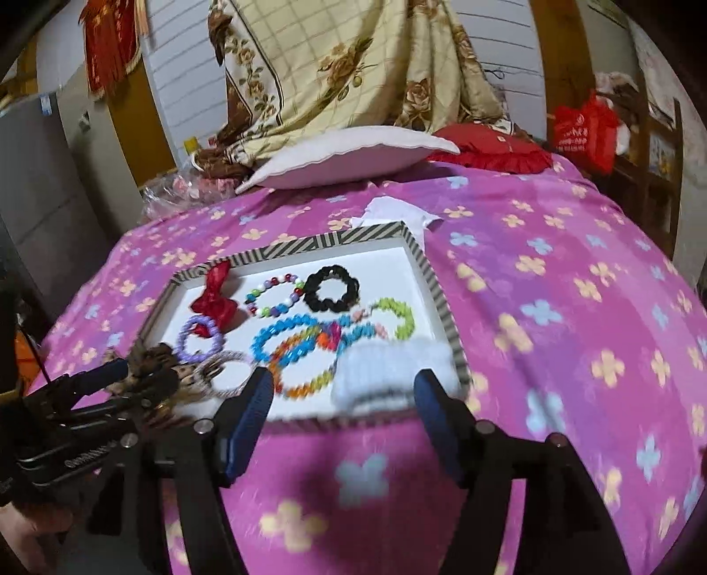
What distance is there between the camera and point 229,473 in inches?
2.42

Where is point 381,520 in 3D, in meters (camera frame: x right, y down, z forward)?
(0.025, 0.136, 0.127)

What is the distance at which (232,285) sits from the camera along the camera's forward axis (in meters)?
0.344

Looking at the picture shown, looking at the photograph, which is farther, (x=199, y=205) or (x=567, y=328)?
(x=199, y=205)

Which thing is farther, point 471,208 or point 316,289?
point 471,208

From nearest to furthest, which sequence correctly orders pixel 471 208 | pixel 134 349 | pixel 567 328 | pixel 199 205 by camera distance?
pixel 567 328
pixel 134 349
pixel 471 208
pixel 199 205

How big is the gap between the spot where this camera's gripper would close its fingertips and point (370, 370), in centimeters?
3.6

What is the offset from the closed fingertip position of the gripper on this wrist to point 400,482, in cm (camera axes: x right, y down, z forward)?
(3.7, 8.0, 1.5)

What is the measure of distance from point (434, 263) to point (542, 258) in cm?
15.2

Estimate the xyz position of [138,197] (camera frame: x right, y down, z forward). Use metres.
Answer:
(-1.171, -0.608, 1.150)

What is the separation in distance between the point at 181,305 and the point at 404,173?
19.67 inches

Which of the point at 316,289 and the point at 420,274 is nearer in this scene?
the point at 420,274

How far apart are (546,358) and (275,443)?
233mm

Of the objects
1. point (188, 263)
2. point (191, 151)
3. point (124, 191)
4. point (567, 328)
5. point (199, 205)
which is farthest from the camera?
point (124, 191)

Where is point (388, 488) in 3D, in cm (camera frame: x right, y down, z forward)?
(3.0, 12.0, 14.3)

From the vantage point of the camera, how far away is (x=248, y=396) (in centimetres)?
9.2

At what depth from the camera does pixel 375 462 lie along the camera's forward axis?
0.518ft

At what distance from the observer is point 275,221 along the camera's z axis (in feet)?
1.560

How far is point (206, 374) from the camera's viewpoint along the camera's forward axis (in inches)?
8.97

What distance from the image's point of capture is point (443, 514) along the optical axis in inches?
4.74

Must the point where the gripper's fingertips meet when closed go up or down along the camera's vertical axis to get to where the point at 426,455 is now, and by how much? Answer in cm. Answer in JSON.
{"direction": "down", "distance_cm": 6.6}

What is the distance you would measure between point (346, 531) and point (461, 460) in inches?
4.64

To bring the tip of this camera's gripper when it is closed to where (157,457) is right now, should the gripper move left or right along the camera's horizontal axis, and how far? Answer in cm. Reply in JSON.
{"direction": "left", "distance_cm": 5.8}

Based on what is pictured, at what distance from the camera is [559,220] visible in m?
0.323

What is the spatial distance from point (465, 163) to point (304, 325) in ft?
1.809

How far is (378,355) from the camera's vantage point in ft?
0.554

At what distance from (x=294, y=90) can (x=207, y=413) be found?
40.23 inches
